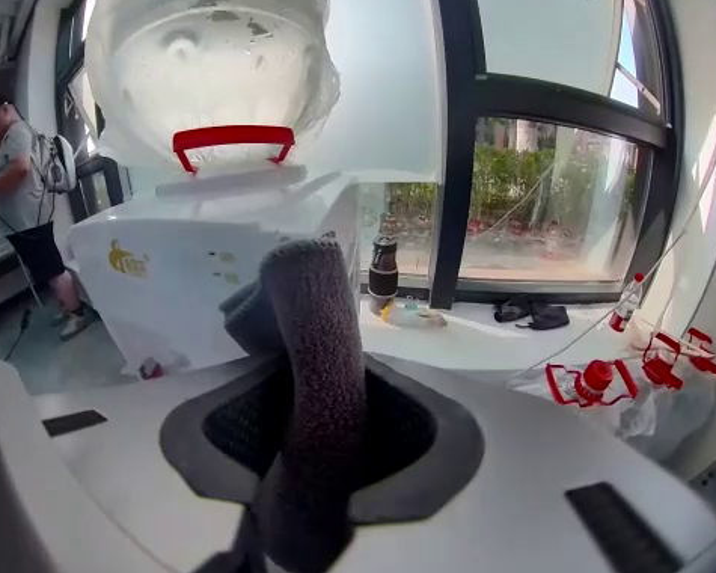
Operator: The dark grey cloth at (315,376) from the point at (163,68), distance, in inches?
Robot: 9.4 inches
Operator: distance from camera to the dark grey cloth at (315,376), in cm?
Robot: 8.5 centimetres
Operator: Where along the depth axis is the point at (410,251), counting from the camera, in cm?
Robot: 82.3 centimetres
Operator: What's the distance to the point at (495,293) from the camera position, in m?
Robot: 0.783 metres
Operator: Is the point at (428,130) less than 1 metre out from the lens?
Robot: Yes
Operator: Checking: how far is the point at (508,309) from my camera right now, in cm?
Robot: 73.4 centimetres
